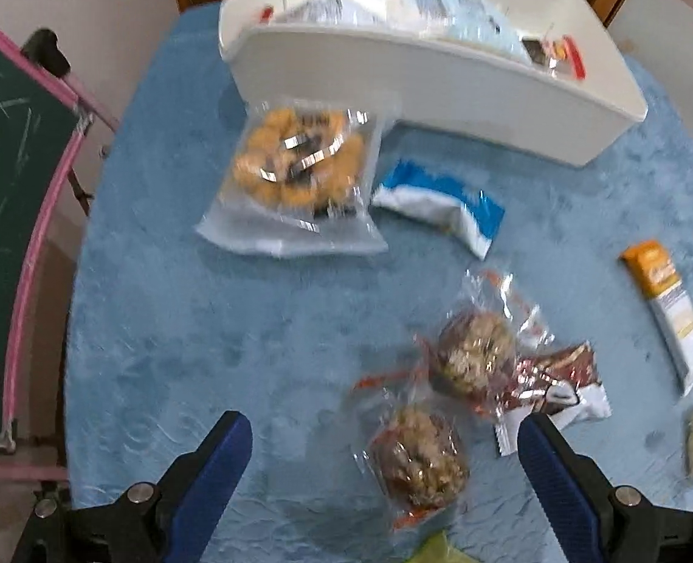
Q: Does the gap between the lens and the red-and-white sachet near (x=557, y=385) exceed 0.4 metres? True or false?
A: False.
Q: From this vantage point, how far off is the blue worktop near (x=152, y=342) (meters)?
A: 0.204 metres.
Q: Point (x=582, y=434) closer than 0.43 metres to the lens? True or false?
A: True.
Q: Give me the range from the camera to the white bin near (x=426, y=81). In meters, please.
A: 0.219 metres.
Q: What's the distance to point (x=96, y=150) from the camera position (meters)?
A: 0.713 metres.
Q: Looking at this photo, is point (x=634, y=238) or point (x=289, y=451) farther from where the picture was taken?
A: Point (x=634, y=238).
